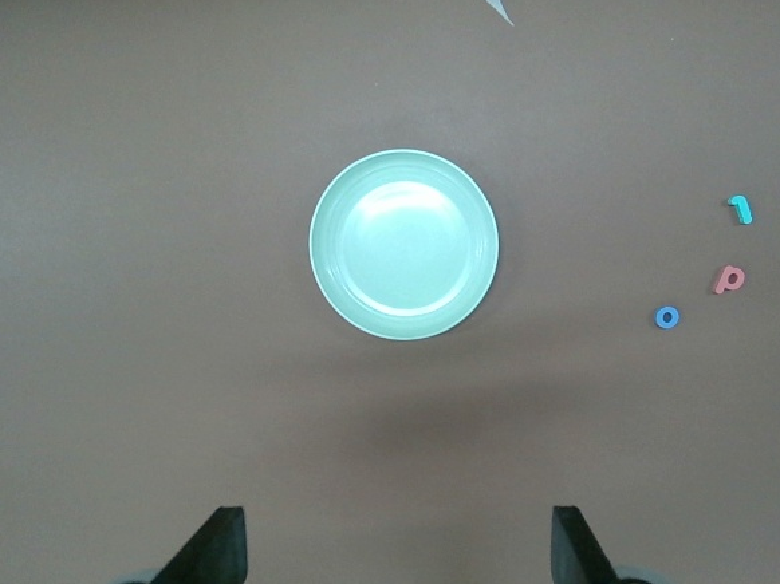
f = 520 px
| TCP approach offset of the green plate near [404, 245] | 406 mm. |
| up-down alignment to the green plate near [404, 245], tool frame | Up 109 mm. |
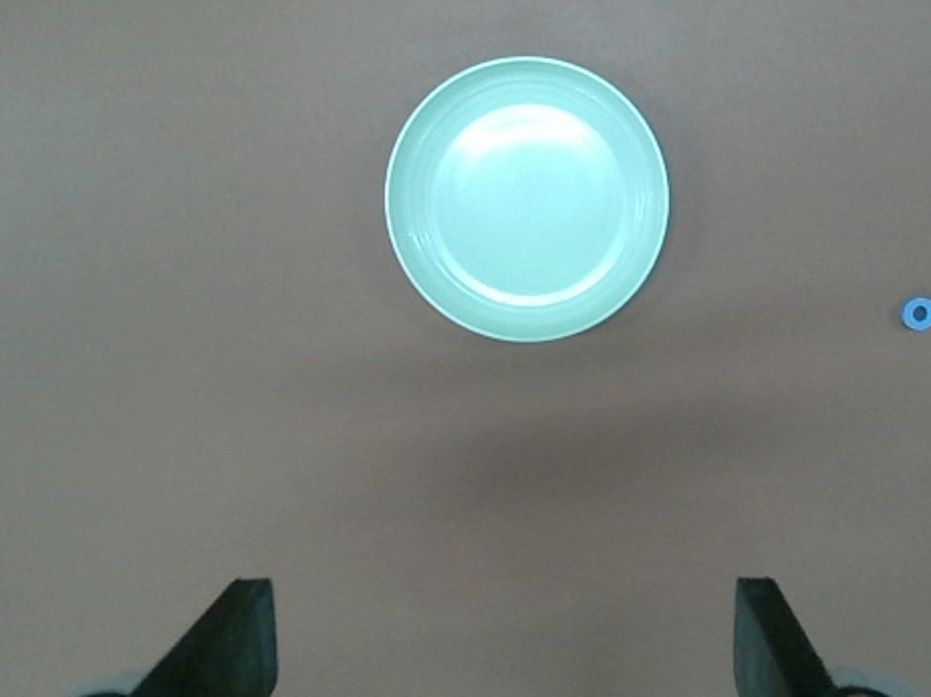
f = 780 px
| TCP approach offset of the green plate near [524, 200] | 407 mm. |
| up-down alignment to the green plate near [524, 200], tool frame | Up 99 mm. |
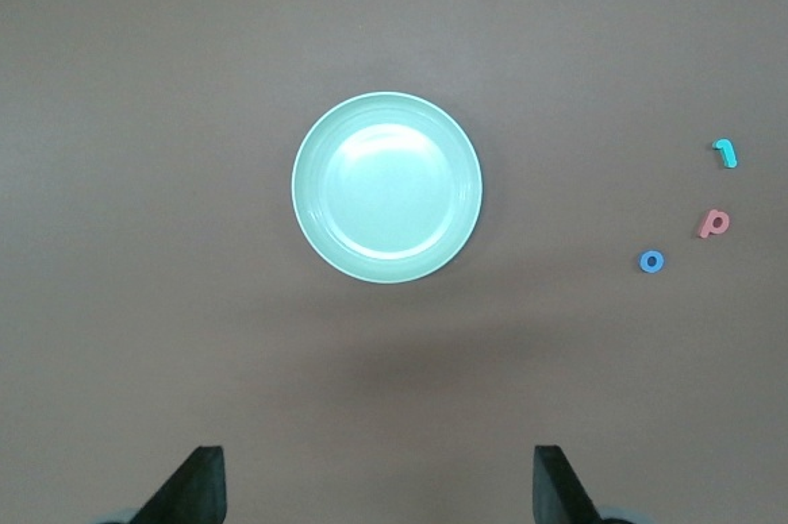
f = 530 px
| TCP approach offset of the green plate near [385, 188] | 407 mm. |
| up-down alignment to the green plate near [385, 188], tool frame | Up 103 mm. |
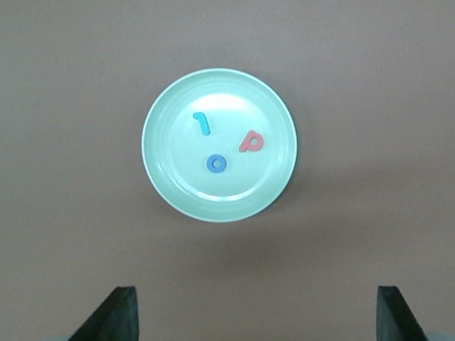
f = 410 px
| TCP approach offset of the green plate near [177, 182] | 368 mm. |
